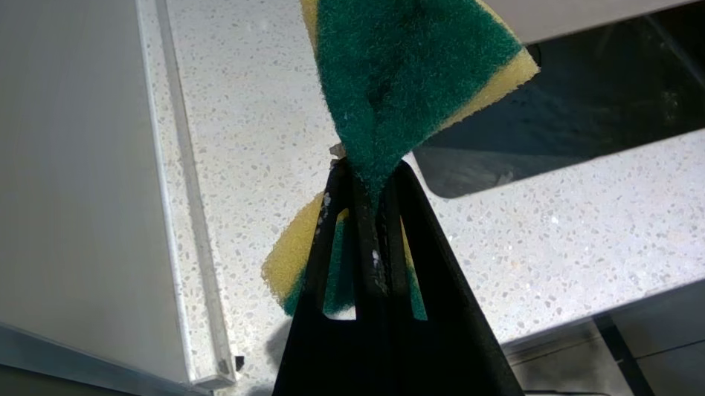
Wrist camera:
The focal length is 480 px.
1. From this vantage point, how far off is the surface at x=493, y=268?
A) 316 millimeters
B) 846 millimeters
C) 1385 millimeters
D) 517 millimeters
A) 316 millimeters
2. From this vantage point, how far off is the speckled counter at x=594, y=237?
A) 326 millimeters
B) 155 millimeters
A) 326 millimeters
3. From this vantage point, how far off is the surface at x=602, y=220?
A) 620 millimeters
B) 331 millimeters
B) 331 millimeters
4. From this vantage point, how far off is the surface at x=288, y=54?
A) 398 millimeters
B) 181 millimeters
A) 398 millimeters
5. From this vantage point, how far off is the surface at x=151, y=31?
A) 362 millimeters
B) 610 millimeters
A) 362 millimeters
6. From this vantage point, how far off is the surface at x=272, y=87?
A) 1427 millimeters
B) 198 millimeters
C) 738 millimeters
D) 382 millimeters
D) 382 millimeters
